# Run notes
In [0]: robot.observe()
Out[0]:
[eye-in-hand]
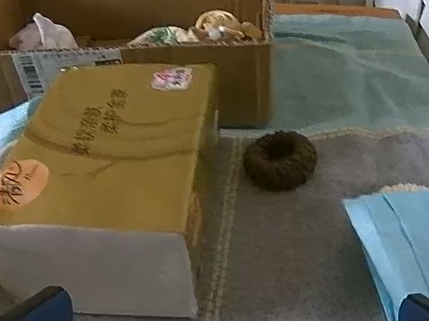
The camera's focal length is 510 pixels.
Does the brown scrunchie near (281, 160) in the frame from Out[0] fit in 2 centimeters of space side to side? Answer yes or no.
no
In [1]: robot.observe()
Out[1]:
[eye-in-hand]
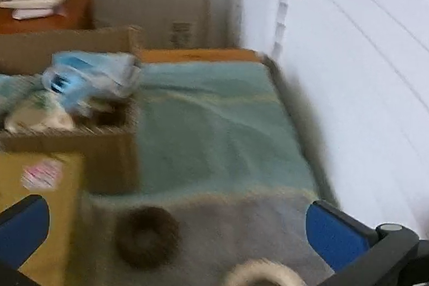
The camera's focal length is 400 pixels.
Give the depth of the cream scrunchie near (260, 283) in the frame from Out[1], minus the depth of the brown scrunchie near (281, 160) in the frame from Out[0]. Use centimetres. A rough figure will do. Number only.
-6
